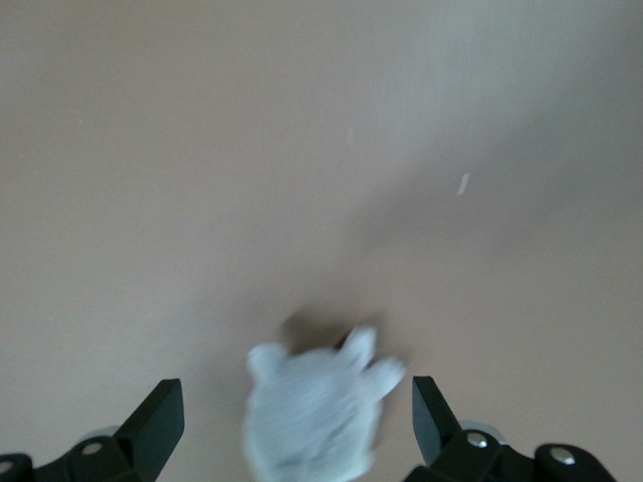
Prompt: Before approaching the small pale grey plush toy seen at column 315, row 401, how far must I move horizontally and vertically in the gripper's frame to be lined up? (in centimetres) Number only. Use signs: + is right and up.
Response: 0.7, -4.6

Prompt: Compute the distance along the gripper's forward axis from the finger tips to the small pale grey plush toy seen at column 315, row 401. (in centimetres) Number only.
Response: 7.0

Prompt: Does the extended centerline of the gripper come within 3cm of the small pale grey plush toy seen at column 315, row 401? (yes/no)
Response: No.

